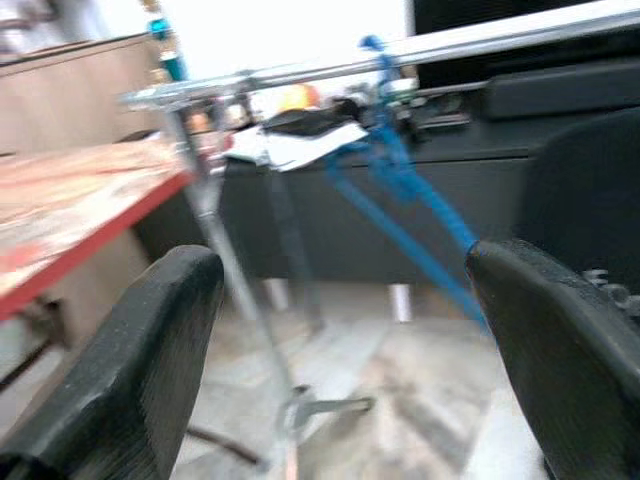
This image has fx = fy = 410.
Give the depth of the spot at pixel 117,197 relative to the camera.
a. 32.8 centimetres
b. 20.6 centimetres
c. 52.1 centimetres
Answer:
c
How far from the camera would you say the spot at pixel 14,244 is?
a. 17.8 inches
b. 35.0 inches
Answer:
a
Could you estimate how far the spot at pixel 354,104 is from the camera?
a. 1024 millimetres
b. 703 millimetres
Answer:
a
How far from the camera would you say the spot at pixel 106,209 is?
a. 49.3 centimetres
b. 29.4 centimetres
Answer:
a
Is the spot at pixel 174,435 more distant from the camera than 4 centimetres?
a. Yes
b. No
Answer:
a
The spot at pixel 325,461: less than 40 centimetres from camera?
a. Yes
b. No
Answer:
b
